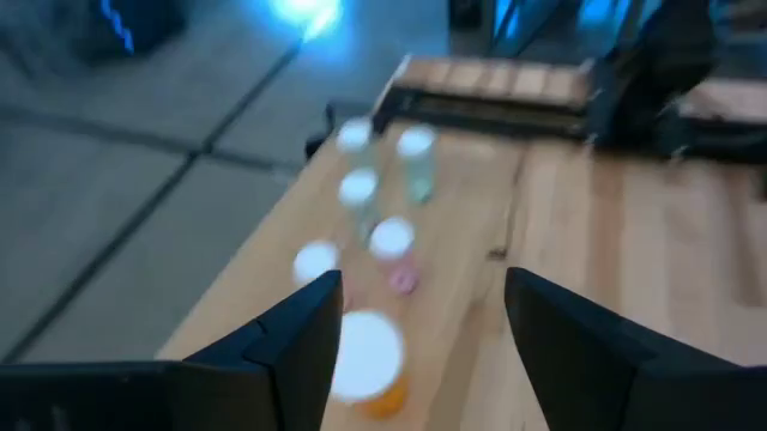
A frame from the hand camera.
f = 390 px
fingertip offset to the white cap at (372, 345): 18 mm left, then 76 mm down, then 71 mm forward
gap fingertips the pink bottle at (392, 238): 141 mm
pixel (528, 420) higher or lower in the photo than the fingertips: lower
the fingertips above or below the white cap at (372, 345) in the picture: above
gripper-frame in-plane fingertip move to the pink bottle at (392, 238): 7 mm left, then 42 mm down
